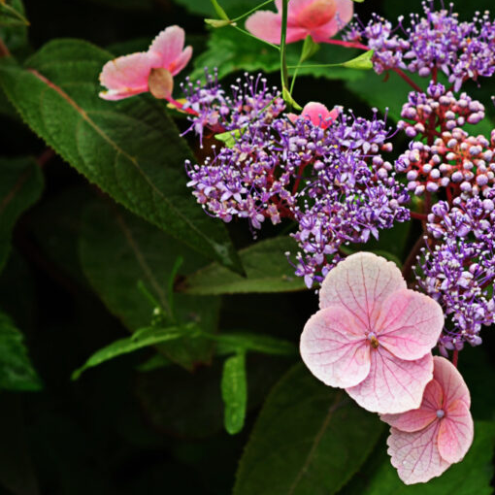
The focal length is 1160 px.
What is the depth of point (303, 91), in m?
0.341
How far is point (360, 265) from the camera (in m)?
0.225
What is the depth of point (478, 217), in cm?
23.2
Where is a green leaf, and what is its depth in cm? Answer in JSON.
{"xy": [148, 265], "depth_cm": 31.5}
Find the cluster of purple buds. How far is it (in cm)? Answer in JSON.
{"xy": [303, 178], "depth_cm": 24.2}
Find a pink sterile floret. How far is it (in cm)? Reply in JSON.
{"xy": [373, 334], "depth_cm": 22.9}
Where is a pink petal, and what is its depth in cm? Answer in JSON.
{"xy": [392, 382], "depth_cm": 22.6}
